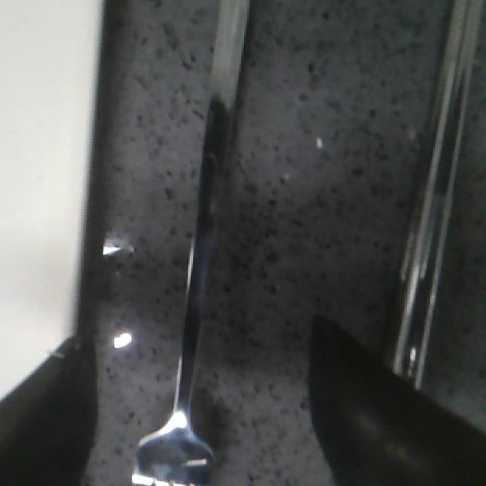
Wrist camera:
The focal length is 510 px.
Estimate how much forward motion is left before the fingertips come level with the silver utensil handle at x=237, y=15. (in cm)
6.0
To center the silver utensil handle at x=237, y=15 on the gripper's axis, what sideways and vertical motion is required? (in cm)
0.8 to the right / 7.7 up
